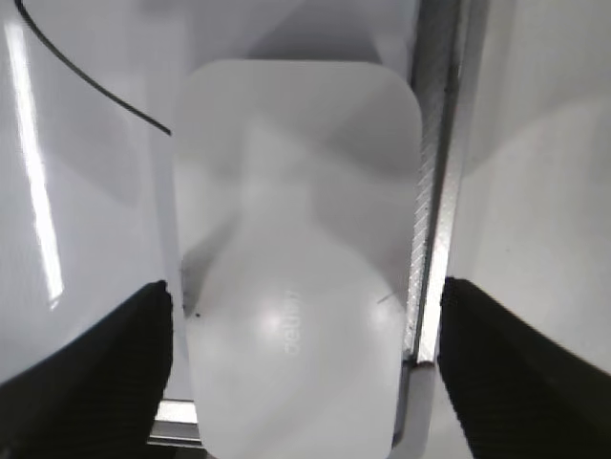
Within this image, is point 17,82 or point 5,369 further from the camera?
point 5,369

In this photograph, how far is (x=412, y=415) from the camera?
174 mm

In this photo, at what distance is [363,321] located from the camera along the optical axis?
13.0 cm

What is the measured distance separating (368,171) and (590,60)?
77 mm

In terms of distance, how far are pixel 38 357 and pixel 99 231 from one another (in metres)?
0.066

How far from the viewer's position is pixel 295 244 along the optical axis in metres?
0.123

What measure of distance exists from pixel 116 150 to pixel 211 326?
0.065 metres

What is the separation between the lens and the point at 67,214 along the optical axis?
162mm

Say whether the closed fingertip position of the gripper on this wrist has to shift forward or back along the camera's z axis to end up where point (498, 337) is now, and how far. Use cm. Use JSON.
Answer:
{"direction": "back", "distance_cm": 3.2}

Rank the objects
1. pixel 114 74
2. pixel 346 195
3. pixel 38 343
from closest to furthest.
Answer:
pixel 346 195 → pixel 114 74 → pixel 38 343

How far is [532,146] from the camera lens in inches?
5.79

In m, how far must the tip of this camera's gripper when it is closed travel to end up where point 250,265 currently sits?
0.019

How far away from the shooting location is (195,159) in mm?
120

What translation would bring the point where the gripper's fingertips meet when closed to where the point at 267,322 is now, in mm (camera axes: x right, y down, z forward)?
(-10, 6, 11)

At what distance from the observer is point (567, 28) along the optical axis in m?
0.134

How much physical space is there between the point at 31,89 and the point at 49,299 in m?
0.078

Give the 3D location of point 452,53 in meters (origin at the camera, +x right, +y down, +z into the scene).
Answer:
(0.041, -0.045, 0.133)

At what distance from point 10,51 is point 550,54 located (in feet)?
0.524

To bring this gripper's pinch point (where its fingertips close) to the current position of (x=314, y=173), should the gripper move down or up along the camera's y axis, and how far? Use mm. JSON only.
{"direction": "up", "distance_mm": 35}

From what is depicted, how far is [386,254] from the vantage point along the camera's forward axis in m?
0.123

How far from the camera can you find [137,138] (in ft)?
0.491

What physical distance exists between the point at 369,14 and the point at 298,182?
53mm

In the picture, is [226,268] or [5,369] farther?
[5,369]

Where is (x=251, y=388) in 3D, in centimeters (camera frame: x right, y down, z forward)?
(-1.7, 5.3, 14.2)

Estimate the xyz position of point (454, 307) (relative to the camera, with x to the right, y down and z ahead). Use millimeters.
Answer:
(34, 22, 108)

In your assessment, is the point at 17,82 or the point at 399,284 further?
the point at 17,82

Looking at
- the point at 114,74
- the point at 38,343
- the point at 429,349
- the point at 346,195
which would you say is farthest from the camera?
the point at 38,343
